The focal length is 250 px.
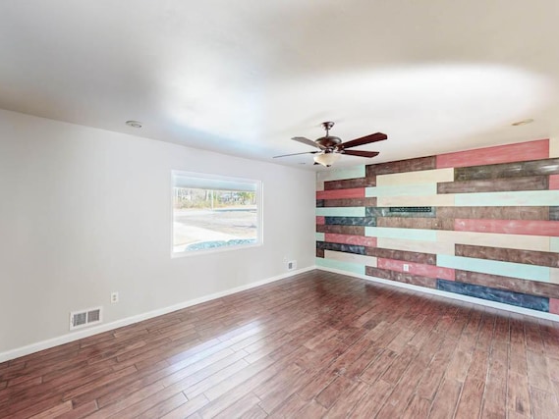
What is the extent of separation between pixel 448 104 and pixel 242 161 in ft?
10.4

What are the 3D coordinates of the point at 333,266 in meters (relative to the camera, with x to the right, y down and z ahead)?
(1.28, 1.35, 5.78)

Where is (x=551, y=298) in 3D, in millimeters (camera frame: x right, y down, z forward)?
(3691, 1212, 3280)

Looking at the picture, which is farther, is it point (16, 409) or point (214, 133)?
point (214, 133)

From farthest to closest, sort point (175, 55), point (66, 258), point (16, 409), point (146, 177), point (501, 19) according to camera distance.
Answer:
1. point (146, 177)
2. point (66, 258)
3. point (16, 409)
4. point (175, 55)
5. point (501, 19)

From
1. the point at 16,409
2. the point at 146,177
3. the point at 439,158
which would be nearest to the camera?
the point at 16,409

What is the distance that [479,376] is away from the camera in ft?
7.19

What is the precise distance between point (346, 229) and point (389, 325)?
259 cm

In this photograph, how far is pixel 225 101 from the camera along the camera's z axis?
7.25ft

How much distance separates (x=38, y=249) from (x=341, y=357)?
3.34m

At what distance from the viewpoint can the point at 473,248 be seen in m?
3.89

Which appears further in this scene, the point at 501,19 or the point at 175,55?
the point at 175,55

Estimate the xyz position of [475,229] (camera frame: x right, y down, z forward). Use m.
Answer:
(3.12, 0.31, 3.88)

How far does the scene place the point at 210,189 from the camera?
4.13 m

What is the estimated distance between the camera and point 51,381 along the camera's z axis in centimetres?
215

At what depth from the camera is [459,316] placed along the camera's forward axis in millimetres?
3398

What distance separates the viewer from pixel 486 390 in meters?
2.03

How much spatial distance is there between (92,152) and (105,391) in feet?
8.14

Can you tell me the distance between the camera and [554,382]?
2.10 metres

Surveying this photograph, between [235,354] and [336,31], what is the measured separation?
2.84 meters

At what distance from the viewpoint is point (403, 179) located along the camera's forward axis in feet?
15.2

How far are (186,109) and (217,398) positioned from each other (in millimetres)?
2547
